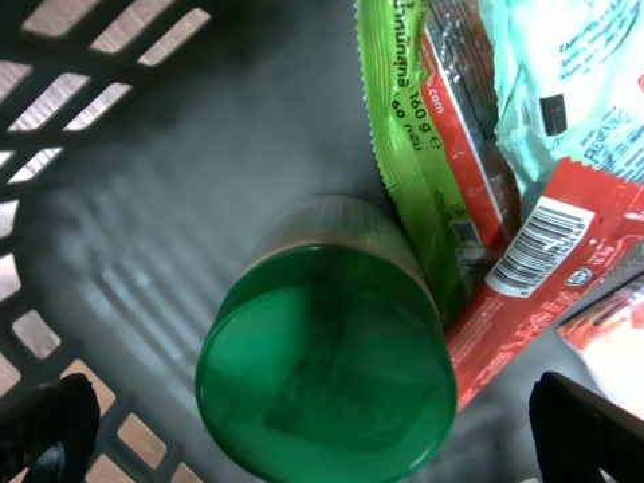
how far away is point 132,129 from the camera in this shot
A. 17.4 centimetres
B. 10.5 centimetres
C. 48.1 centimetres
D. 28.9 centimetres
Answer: A
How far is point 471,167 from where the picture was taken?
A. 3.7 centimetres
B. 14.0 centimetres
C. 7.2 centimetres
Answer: B
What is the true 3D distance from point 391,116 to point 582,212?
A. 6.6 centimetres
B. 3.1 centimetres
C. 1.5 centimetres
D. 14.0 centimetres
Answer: A
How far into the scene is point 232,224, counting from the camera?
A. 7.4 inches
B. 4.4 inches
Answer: A
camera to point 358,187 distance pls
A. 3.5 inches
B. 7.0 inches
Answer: B
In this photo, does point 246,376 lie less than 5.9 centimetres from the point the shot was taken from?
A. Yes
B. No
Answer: B
